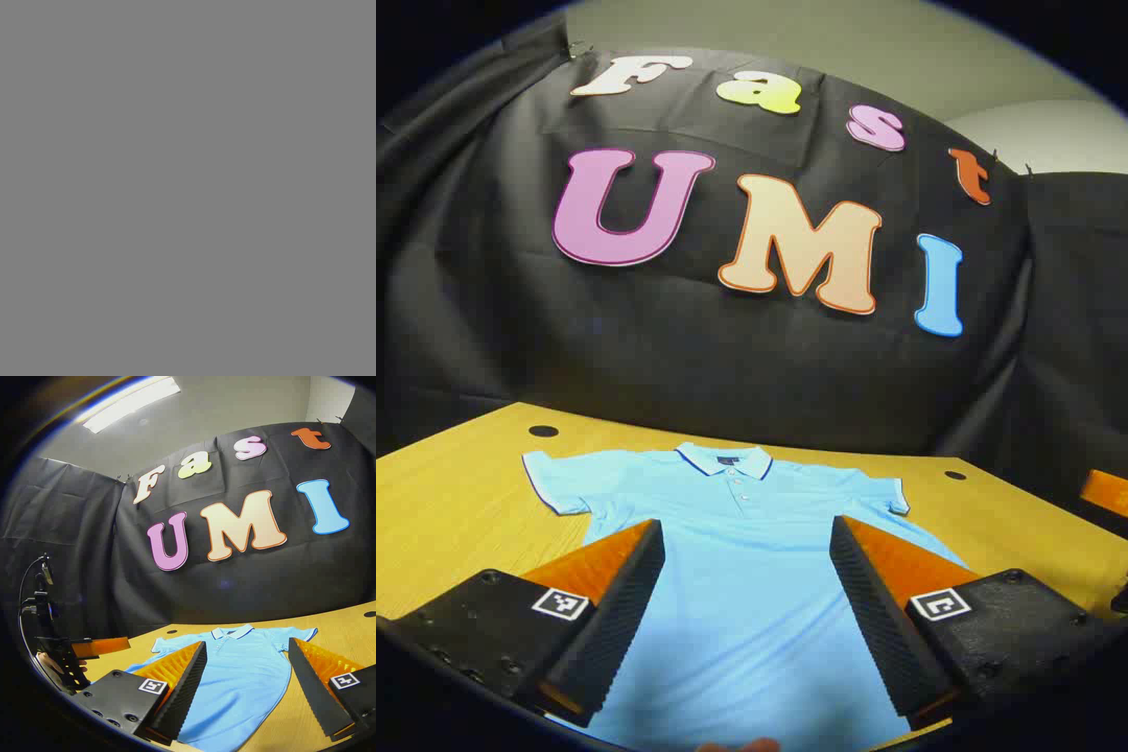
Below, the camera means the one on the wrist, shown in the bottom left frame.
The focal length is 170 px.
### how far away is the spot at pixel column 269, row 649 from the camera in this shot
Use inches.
13.9

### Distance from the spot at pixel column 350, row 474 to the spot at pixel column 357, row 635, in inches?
32.7

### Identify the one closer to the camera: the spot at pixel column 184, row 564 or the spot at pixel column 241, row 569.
spot at pixel column 241, row 569

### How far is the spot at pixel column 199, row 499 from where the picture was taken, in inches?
33.2

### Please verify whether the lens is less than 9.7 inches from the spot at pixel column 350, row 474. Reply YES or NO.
NO

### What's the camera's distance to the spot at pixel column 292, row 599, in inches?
22.5

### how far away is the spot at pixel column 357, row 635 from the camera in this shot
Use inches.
8.5

